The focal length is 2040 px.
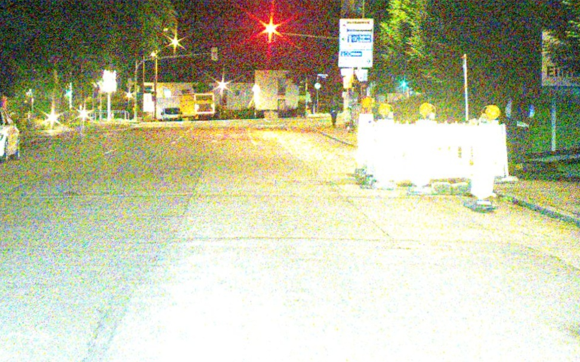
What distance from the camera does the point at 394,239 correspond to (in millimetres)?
21400

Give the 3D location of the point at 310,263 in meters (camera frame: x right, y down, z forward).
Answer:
(0.19, 0.74, 18.47)

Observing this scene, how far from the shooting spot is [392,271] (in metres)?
17.8

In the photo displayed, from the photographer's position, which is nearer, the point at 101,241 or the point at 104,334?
the point at 104,334

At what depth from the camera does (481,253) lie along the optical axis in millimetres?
20078

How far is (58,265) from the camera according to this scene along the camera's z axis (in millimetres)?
17905

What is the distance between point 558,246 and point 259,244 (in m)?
3.12

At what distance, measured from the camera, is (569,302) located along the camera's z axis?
1547 centimetres

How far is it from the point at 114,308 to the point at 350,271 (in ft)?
12.1

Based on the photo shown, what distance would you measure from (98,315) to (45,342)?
5.70ft

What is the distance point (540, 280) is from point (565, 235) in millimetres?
6112

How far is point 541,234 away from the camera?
2298cm

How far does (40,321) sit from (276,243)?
24.5ft

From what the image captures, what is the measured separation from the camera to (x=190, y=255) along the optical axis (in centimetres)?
1931

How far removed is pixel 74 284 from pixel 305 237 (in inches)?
234

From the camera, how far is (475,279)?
17.3 meters

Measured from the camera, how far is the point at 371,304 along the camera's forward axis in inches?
586

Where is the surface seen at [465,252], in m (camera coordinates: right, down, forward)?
(1.70, 0.69, 19.98)

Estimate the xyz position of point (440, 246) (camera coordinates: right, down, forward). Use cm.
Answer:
(151, 65, 2074)
